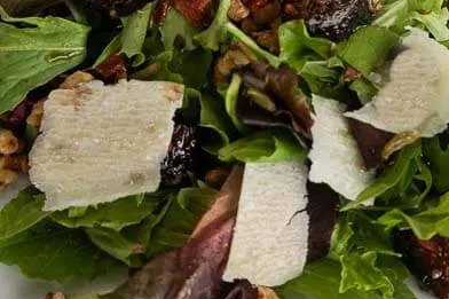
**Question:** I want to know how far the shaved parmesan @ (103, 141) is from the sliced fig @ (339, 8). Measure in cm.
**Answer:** I get 9.0 centimetres.

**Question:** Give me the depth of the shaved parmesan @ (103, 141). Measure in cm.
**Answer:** The camera is 41.1 centimetres from the shaved parmesan @ (103, 141).

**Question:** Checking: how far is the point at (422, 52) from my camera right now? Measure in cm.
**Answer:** Looks like 42.2 centimetres.

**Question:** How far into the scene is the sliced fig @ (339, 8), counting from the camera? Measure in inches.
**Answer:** 16.8 inches.

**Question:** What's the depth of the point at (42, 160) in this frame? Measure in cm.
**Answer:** Approximately 40.8 centimetres.

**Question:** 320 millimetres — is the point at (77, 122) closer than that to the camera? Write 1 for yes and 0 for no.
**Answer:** 0

